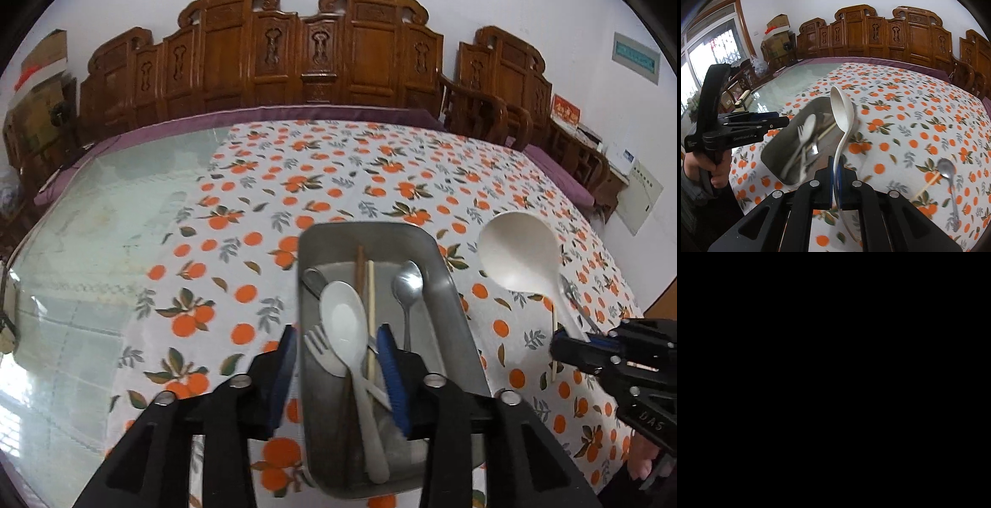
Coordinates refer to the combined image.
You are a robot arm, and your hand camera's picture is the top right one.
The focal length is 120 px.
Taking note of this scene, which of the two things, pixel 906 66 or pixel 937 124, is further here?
pixel 906 66

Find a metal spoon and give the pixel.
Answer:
[947, 169]

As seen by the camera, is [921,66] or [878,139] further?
[921,66]

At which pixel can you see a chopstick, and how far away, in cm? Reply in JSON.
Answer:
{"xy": [928, 184], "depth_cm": 14.8}

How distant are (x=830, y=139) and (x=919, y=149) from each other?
196mm

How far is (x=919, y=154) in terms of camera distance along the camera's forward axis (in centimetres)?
19.2

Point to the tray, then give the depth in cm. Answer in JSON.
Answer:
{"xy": [772, 153], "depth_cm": 22.7}

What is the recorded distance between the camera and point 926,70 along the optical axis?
0.708m

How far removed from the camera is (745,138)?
0.111 metres

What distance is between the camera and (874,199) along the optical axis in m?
0.062

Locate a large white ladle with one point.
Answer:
(842,110)

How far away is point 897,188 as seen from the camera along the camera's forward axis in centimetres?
16.4

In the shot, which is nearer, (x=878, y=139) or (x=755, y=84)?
(x=878, y=139)

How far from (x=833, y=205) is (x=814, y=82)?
0.499 m

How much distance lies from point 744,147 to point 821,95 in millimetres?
322

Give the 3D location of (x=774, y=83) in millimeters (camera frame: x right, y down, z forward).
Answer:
(-416, -319, 691)

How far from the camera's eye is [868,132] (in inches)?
10.12

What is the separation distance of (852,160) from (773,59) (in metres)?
1.894

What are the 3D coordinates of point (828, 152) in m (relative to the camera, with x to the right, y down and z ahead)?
(-0.013, 0.044, 0.240)

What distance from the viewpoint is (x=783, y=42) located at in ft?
4.680

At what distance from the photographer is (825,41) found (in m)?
1.272
